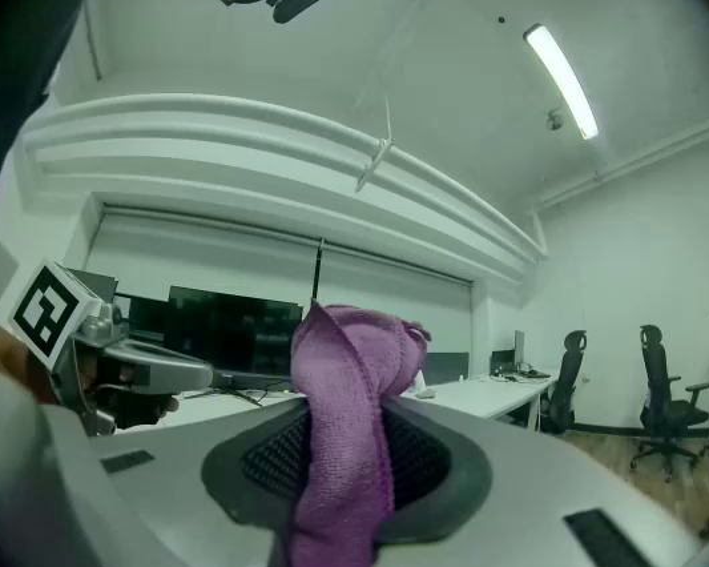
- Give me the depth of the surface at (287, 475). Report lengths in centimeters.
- 7 centimeters.
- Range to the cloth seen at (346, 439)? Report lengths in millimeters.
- 80 millimeters.
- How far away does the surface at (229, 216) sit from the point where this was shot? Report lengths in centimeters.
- 114 centimeters.
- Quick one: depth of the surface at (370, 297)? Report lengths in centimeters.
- 155 centimeters.
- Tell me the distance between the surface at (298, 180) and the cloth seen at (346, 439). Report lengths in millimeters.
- 1351 millimeters.
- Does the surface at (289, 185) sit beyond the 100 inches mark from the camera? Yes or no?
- No.
